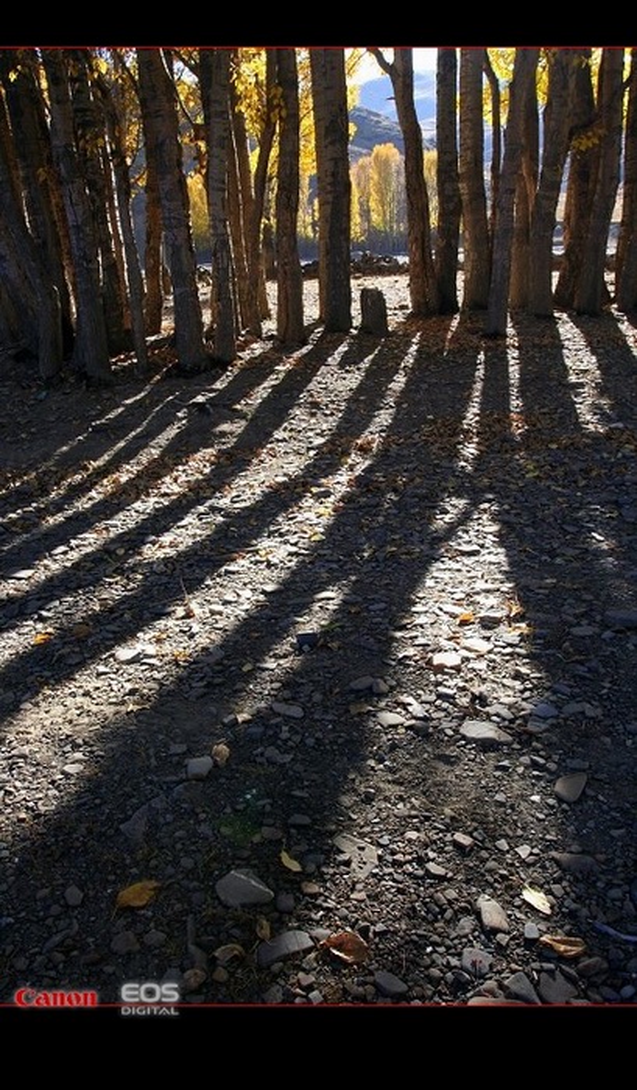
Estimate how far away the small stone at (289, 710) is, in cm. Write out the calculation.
Endpoints: (271, 708), (304, 713)
Physical span ~ 21.1 cm
Span in pixels = sqrt((304 - 271)**2 + (713 - 708)**2) = 33 px
Focal length ~ 690 px
Depth = focal length * physical span / span in pixels = 690 * 21.1 / 33 = 441.2 cm
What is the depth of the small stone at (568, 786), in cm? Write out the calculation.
Endpoints: (553, 788), (585, 788)
Physical span ~ 16.6 cm
Span in pixels = 585 - 553 = 32 px
Depth = focal length * physical span / span in pixels = 690 * 16.6 / 32 = 357.9 cm
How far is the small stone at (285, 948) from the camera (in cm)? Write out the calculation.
Endpoints: (257, 958), (311, 937)
Physical span ~ 24.4 cm
Span in pixels = sqrt((311 - 257)**2 + (958 - 937)**2) = 58 px
Depth = focal length * physical span / span in pixels = 690 * 24.4 / 58 = 290.3 cm
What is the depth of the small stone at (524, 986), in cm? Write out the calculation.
Endpoints: (518, 971), (538, 1004)
Physical span ~ 14.8 cm
Span in pixels = sqrt((538 - 518)**2 + (1004 - 971)**2) = 39 px
Depth = focal length * physical span / span in pixels = 690 * 14.8 / 39 = 261.8 cm
